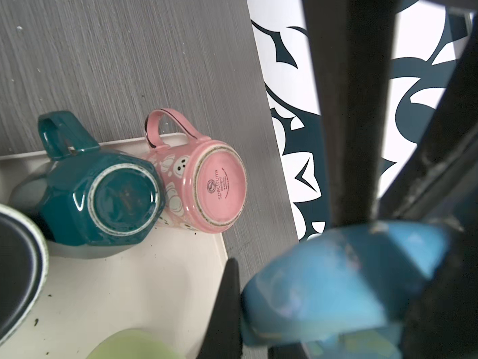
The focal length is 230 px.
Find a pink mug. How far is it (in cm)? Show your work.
Pixel: (201, 170)
Opposite edges: (195, 128), (196, 230)
Size in pixels = √((196 − 195)² + (230 − 128)²) = 102 px
Actual size ≈ 9.7 cm
Depth = focal length × actual size / size in pixels = 230 × 9.7 / 102 = 21.9 cm
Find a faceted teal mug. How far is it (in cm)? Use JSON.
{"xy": [91, 198], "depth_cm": 14.2}
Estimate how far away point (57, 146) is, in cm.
18.2
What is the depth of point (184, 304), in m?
0.301
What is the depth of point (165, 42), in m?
0.339
